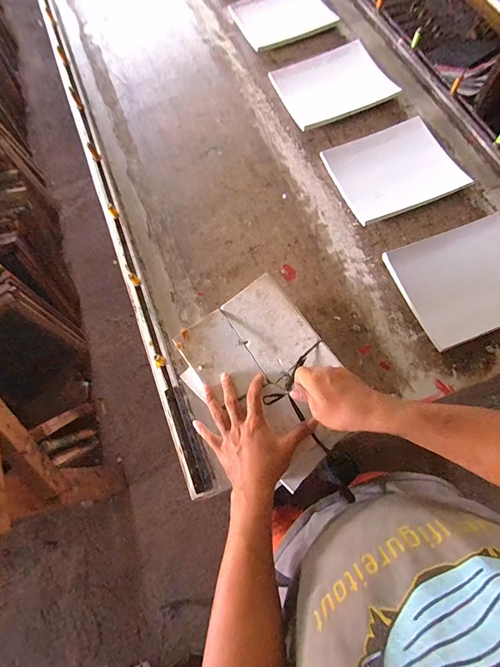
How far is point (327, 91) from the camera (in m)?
0.896
